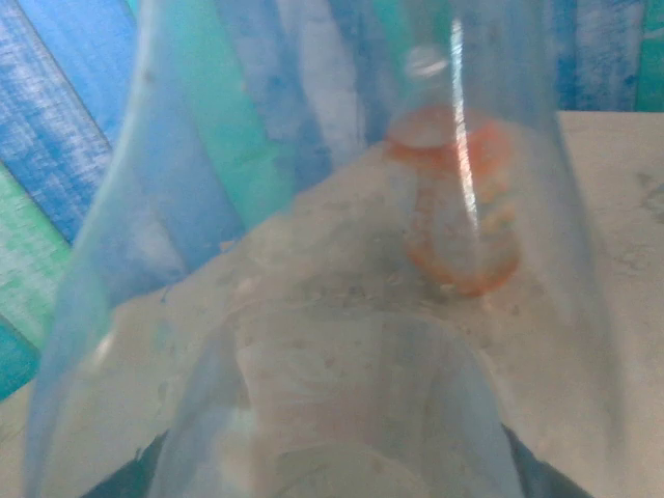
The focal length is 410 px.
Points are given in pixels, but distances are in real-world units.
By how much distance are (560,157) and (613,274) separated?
21.0cm

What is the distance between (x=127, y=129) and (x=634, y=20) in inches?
25.18

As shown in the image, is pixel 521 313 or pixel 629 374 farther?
pixel 521 313

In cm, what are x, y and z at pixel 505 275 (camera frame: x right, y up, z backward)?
(14.5, -2.2, -34.1)

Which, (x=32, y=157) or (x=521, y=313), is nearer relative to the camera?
(x=521, y=313)

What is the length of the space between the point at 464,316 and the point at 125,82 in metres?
0.434

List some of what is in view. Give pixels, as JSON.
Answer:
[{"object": "slim clear bottle", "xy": [342, 394]}, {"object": "held bottle", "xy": [457, 208]}]

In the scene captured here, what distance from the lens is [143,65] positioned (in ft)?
1.502

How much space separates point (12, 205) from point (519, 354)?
0.494 metres

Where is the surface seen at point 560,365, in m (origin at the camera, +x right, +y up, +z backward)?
(0.155, -0.079, -0.275)

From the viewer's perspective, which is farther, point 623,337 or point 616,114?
point 616,114

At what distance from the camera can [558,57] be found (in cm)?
59.7

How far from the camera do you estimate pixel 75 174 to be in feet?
1.444

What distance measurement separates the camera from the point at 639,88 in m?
0.546

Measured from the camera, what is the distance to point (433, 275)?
1.215ft

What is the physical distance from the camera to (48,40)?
0.398 metres

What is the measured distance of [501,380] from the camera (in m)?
0.281

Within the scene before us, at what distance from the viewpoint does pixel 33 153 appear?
0.413 m
